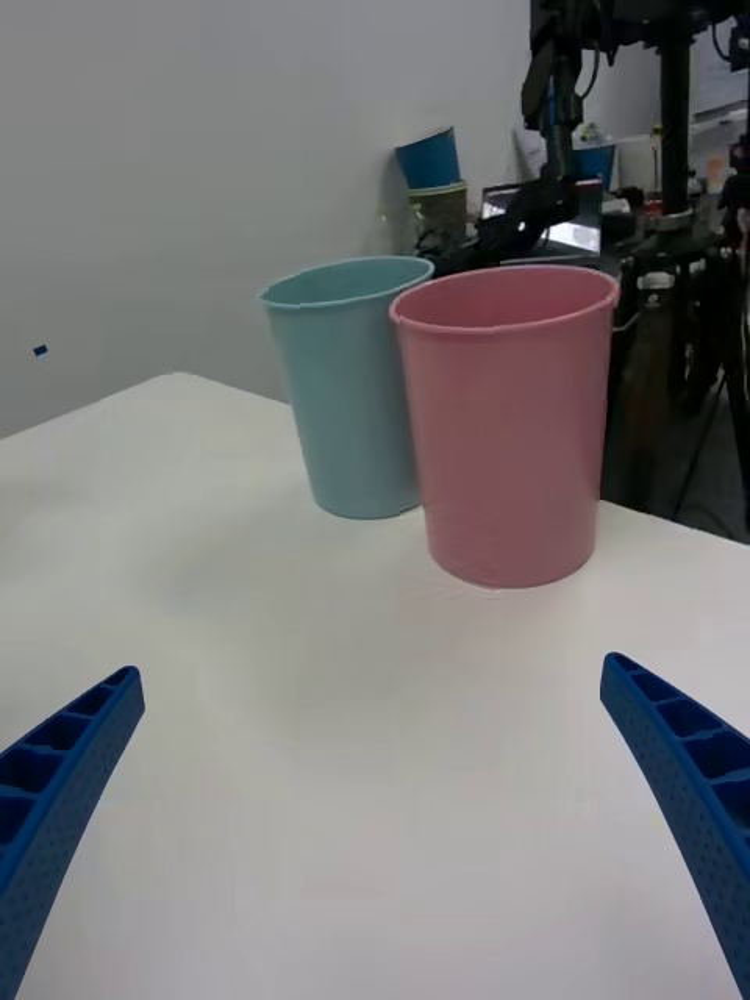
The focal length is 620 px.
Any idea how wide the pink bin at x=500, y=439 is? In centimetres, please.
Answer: 14.6 centimetres
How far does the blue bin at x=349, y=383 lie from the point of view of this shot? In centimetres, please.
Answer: 54.5 centimetres
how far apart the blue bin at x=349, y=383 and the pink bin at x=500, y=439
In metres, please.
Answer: 0.171 metres
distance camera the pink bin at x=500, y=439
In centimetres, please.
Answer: 42.9 centimetres
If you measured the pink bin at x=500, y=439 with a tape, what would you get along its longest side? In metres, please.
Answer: 0.268 metres
